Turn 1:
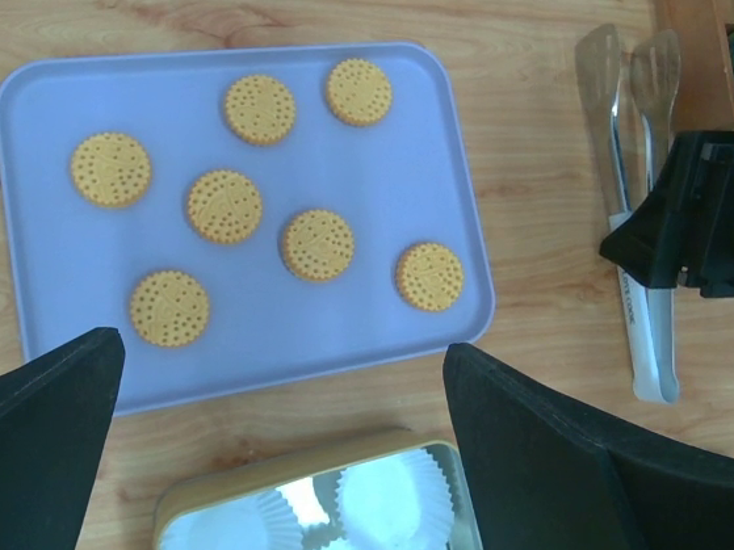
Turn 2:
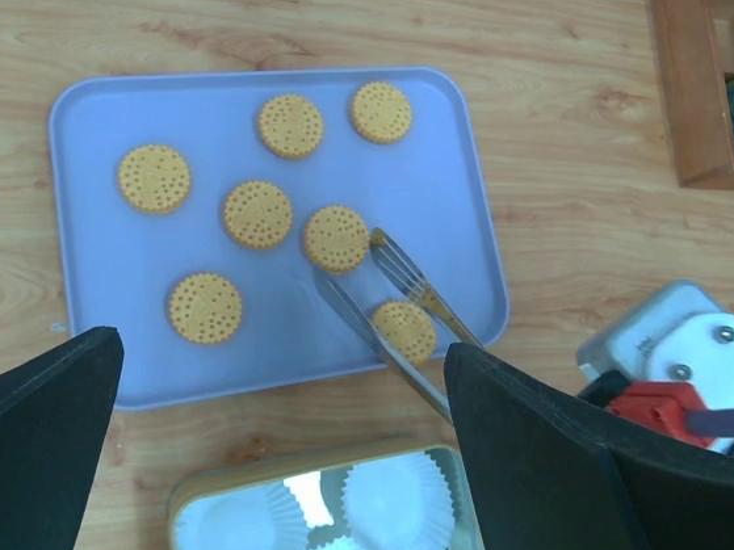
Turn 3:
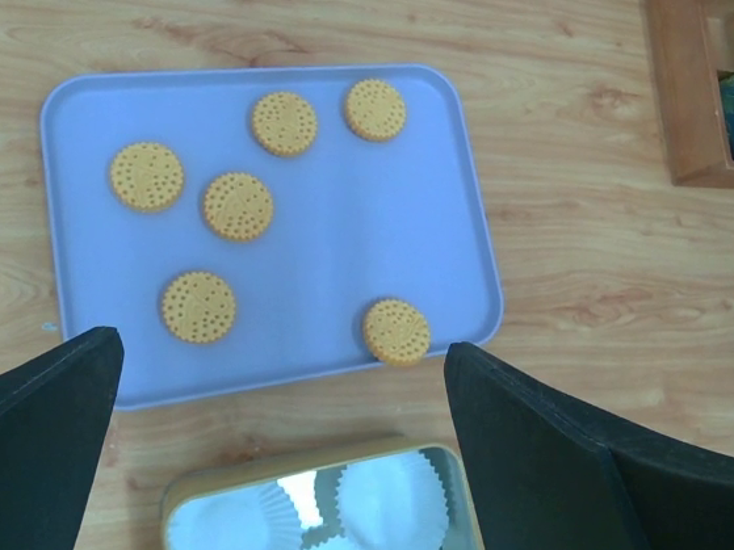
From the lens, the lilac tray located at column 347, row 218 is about 0.412 meters away.
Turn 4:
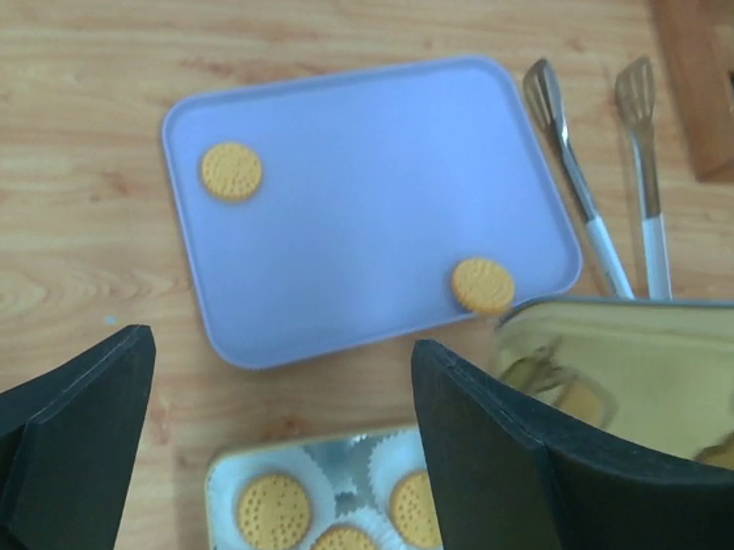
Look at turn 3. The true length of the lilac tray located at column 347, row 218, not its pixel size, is 0.313 meters.
